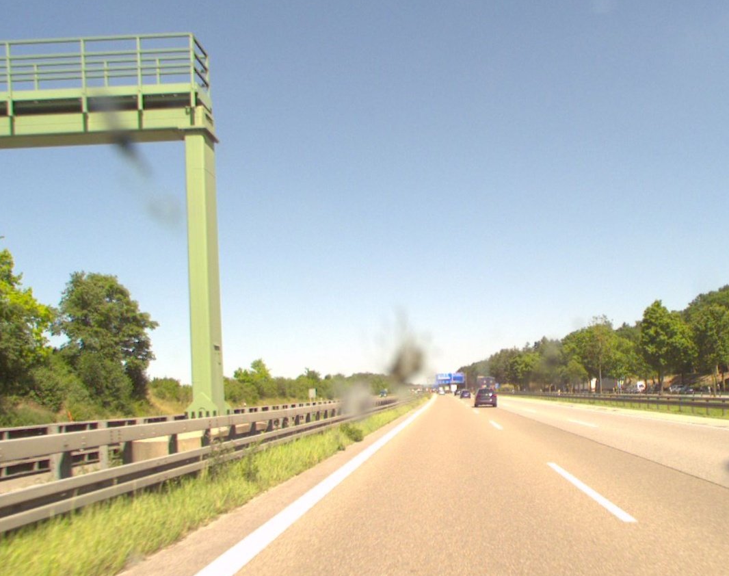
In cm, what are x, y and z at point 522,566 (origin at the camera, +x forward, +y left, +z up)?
(509, -131, -225)

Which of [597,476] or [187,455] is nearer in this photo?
[187,455]

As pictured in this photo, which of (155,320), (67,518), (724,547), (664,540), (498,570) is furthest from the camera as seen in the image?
(155,320)

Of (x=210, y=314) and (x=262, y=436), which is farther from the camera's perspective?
(x=210, y=314)

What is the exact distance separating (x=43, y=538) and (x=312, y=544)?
2.31 m

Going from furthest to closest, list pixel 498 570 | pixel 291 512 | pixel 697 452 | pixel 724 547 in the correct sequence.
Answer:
1. pixel 697 452
2. pixel 291 512
3. pixel 724 547
4. pixel 498 570

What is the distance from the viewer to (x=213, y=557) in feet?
19.1

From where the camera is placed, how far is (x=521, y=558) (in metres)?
5.30

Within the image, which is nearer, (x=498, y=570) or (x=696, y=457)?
(x=498, y=570)

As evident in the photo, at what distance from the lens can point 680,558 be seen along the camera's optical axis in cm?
514

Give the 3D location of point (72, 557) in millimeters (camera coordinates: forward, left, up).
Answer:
(5277, 2273, -2111)

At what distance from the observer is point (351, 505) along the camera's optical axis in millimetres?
8277

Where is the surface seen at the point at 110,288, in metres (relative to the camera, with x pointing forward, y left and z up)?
(60.82, 21.46, -0.38)

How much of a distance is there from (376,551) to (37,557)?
2.75 m

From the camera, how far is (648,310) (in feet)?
225

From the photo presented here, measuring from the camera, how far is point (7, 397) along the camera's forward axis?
4455 cm

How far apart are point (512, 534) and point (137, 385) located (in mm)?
62617

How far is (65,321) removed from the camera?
55219 mm

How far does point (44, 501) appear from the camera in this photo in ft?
20.2

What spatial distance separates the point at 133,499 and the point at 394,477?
4884 mm

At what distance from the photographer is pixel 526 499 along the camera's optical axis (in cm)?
830

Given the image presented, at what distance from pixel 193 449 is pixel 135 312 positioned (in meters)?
53.3

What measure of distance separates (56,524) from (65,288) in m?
55.8
